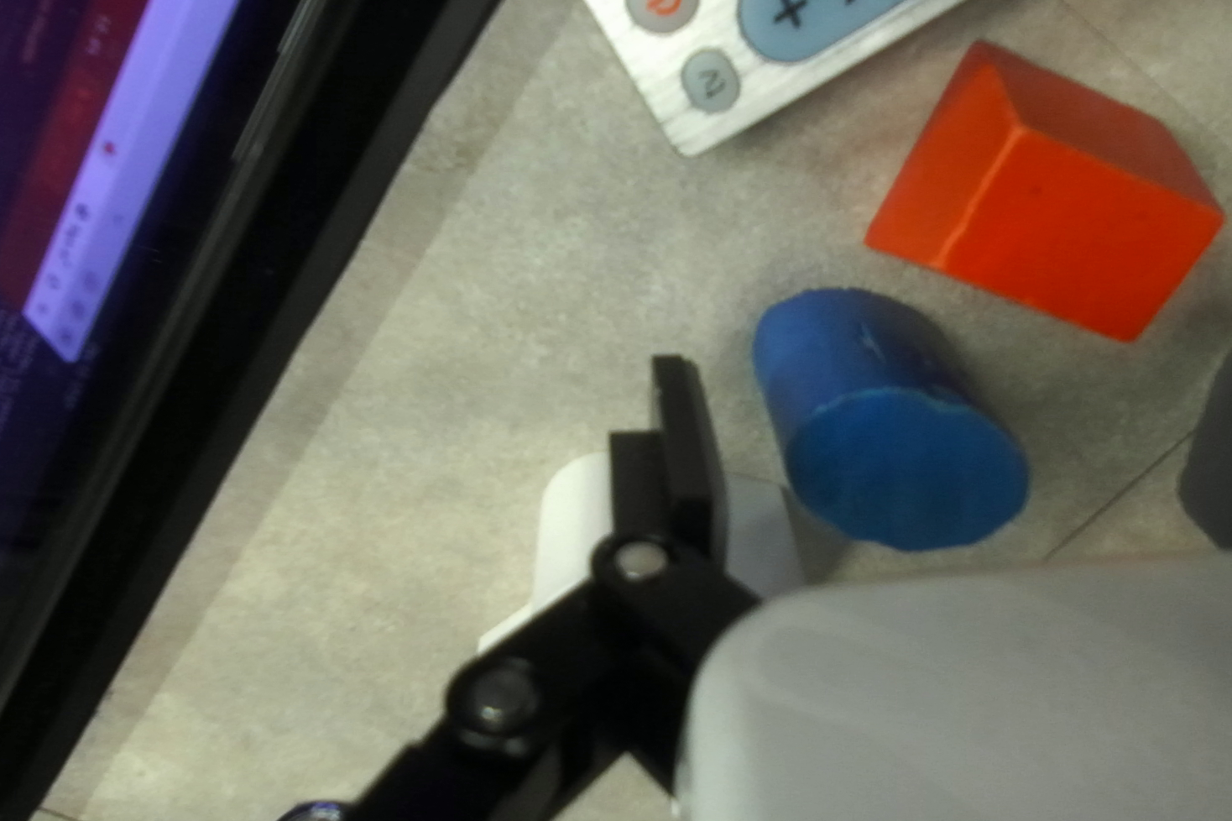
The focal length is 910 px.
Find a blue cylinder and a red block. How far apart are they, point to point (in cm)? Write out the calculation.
Blue cylinder: at (900, 451), depth ≈ 14.9 cm
Red block: at (1059, 191), depth ≈ 13.6 cm
Gap across the image ≈ 4.5 cm
Depth gap = 14.9 - 13.6 = 1.3 cm
Total distance = √(gap across the image² + depth gap²) = √(4.5² + 1.3²) = 4.7 cm
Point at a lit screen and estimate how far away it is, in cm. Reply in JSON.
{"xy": [10, 168], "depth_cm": 15.5}
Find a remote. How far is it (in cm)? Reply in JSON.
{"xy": [832, 0], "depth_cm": 13.0}
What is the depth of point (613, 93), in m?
0.155
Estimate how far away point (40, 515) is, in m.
0.183
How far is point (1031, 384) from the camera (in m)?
0.190
